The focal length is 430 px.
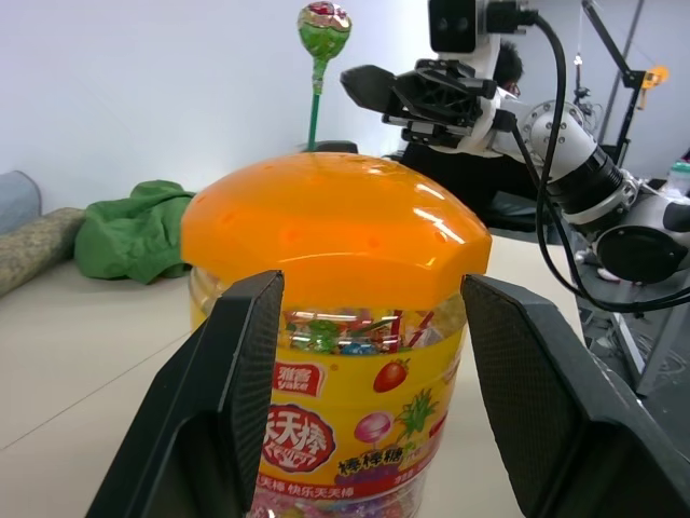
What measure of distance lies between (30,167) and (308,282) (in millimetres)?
685

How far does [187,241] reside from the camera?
0.163 meters

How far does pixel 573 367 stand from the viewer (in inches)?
2.45

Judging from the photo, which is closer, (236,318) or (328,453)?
(236,318)

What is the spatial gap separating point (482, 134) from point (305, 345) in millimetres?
262

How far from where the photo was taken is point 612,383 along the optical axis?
0.199ft

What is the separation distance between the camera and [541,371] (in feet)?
0.212

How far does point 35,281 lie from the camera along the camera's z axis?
510mm

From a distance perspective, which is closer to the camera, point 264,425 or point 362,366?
point 264,425

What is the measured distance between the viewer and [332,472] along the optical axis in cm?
15.9

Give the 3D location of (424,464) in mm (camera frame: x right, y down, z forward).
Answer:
(35, 87, 180)

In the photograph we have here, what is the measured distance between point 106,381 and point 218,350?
36.3 cm

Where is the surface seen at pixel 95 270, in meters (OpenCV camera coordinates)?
(-0.307, 0.013, 0.528)

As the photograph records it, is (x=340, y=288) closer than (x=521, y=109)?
Yes

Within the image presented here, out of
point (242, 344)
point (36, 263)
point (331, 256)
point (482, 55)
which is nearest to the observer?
point (242, 344)

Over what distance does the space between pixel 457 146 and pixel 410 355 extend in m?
0.239

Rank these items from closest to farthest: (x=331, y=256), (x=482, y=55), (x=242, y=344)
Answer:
(x=242, y=344) → (x=331, y=256) → (x=482, y=55)

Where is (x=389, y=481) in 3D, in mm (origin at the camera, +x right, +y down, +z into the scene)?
(19, 88, 169)

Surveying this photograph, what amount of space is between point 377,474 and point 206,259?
10.4cm

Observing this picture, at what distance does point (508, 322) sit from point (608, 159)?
1.132ft

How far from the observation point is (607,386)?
6.0 centimetres

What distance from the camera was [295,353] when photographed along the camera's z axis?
142 mm

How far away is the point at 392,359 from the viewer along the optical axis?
0.146m
